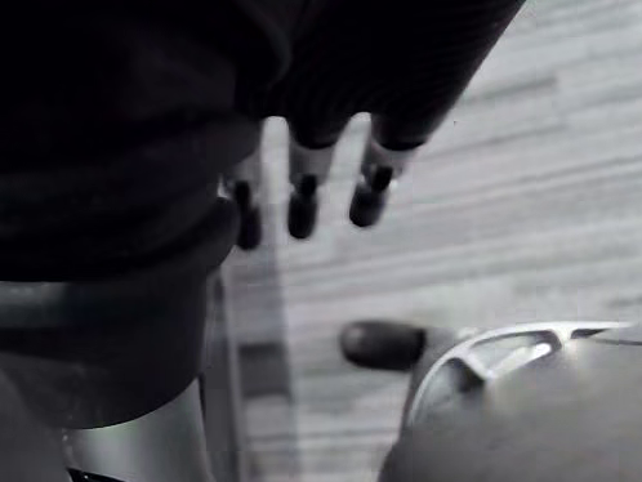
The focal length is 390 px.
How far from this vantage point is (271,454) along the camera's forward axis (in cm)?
56.6

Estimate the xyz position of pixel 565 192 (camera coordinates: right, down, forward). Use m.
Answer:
(0.335, -0.064, 0.589)

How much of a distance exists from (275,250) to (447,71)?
562 millimetres

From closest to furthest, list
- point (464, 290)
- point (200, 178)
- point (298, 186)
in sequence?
point (200, 178) < point (298, 186) < point (464, 290)

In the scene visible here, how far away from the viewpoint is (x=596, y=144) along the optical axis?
0.599 meters

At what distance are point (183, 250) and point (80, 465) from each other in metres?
0.054

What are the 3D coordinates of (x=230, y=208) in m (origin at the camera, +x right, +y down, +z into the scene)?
(-0.018, -0.007, 0.077)

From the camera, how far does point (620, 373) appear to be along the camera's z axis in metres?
0.150

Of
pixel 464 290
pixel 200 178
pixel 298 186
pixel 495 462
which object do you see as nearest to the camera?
pixel 200 178

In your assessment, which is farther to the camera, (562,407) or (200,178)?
(562,407)

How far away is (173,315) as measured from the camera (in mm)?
68

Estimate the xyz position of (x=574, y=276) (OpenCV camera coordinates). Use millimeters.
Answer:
(336, 50, 559)

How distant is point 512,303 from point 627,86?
0.345m

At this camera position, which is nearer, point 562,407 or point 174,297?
point 174,297

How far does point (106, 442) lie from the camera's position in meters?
0.072

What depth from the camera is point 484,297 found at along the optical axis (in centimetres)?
57.2

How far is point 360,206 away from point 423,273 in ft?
1.435

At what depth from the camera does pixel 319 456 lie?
0.554 metres

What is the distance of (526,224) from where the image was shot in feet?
1.926

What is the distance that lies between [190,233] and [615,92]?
28.63 inches

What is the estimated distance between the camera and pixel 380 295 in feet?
1.953

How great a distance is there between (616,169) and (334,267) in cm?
40.3

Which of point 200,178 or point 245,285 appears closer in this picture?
point 200,178
